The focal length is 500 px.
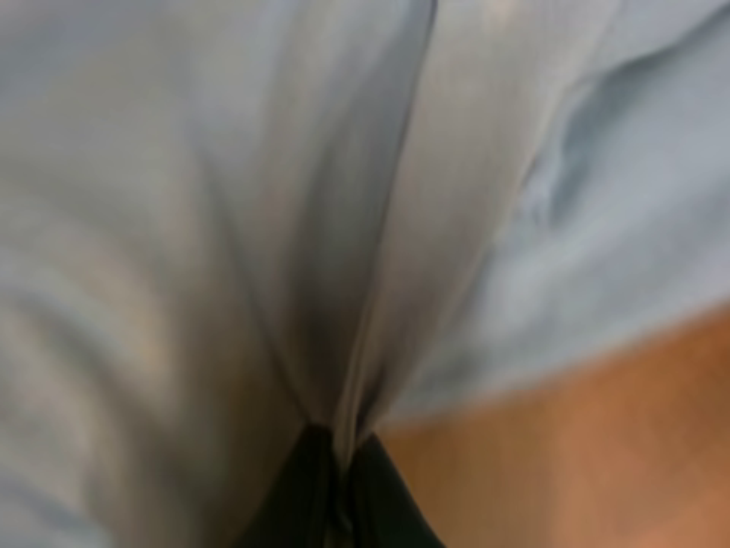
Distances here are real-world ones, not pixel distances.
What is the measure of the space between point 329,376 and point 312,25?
0.308 feet

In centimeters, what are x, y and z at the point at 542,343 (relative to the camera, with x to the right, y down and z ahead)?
(4.7, 1.8, 13.3)

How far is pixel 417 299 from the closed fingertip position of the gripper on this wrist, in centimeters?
4.7

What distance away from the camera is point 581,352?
134mm

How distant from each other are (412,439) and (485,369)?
2.8 centimetres

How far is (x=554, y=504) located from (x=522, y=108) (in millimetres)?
108

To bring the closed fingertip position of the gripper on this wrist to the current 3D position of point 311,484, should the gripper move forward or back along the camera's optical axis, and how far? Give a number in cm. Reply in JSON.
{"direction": "back", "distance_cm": 2.6}

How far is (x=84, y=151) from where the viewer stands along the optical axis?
133 mm

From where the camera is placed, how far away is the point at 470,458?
0.137 m

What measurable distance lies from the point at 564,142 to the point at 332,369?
86 mm

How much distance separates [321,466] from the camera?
7.6 centimetres

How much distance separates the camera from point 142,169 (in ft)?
0.431

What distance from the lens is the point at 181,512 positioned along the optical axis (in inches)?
4.99

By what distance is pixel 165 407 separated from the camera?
12.4cm

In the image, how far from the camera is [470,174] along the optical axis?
132mm

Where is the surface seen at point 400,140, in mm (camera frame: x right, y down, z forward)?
(9, -35, 132)

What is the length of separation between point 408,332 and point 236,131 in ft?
0.230

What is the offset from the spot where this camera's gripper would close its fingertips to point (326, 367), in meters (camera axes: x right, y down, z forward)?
(-0.005, -0.010, 0.032)

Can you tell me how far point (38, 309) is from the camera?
0.127 m

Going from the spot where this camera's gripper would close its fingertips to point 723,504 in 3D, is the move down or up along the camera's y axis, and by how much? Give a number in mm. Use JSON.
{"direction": "down", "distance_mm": 29}

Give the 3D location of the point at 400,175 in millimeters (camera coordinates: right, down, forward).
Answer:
(9, -26, 131)

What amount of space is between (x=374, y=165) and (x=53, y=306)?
9.3 centimetres
